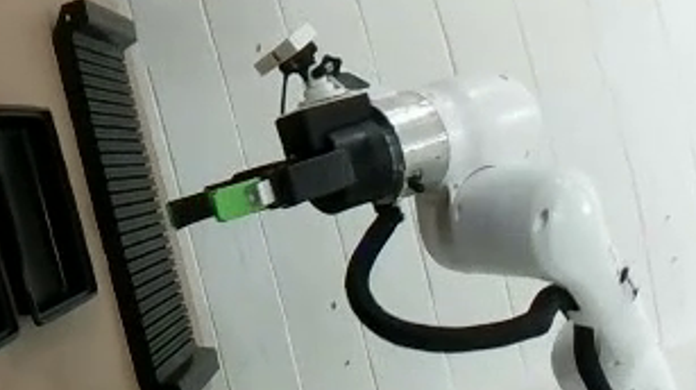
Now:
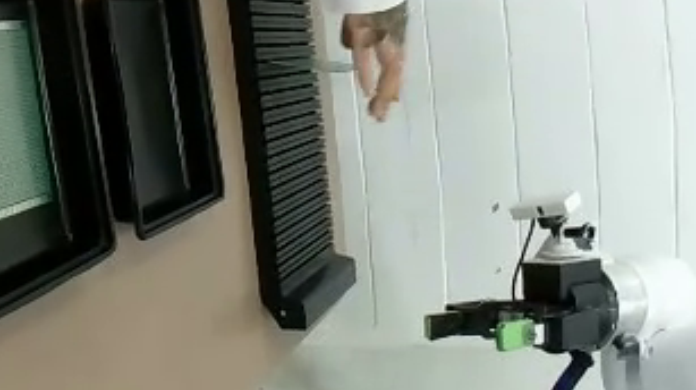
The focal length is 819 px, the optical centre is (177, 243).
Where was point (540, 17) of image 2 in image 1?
hidden
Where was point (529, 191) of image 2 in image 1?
hidden
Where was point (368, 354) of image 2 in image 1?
out of view
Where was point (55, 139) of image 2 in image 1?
out of view
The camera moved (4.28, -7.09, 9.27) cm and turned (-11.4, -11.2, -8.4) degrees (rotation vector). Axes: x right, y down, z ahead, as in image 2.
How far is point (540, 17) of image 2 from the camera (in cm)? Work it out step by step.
Match in image 1: hidden, so can't triangulate
Depth by eye ≈ 172.0 cm
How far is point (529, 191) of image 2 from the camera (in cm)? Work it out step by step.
Match in image 1: hidden, so can't triangulate
Depth by eye ≈ 181.0 cm
